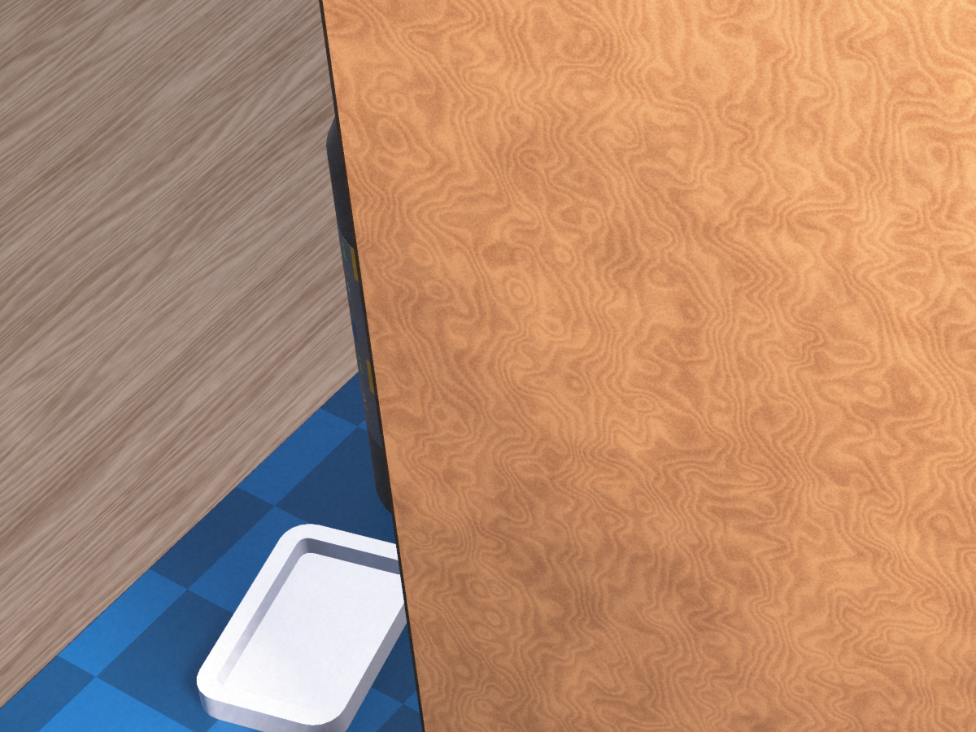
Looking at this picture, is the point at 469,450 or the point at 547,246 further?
the point at 469,450

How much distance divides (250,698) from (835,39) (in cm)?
52.7

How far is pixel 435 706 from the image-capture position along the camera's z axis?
1060 millimetres

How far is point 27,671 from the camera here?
2.15 m

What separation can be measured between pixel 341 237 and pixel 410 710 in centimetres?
19.1

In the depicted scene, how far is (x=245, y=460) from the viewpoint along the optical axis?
2.28m

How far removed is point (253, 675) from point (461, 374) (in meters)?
0.35

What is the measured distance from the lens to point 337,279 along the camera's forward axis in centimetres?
241.9

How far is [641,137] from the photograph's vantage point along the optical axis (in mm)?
840

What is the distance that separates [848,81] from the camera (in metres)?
0.80

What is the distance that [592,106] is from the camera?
841 millimetres

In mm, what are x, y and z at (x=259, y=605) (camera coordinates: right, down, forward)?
(-94, 98, 1269)

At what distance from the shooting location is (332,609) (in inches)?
50.27

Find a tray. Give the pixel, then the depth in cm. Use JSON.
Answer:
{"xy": [307, 634], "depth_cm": 126.8}

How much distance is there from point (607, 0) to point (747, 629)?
0.24 metres

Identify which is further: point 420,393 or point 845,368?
point 420,393

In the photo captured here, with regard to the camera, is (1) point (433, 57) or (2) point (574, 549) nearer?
(1) point (433, 57)

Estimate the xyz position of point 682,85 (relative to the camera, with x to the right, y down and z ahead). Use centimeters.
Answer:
(5.2, -7.4, 82.1)
